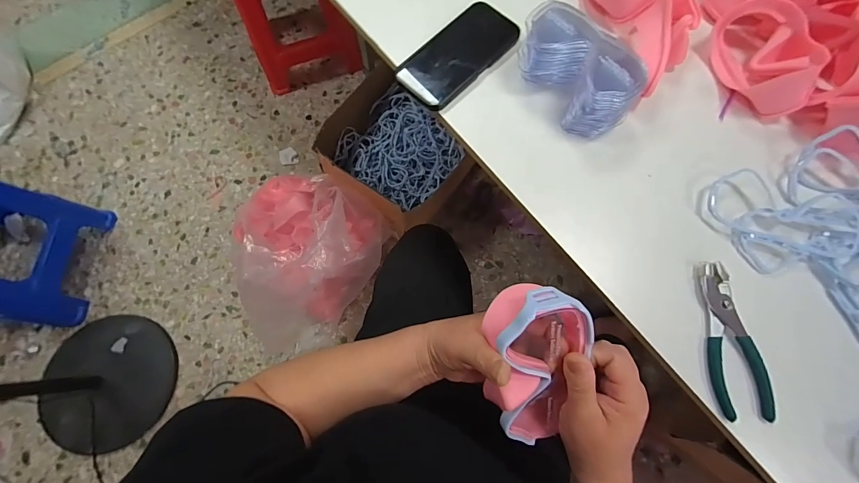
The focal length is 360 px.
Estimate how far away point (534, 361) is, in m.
0.286
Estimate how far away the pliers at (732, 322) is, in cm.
36.5
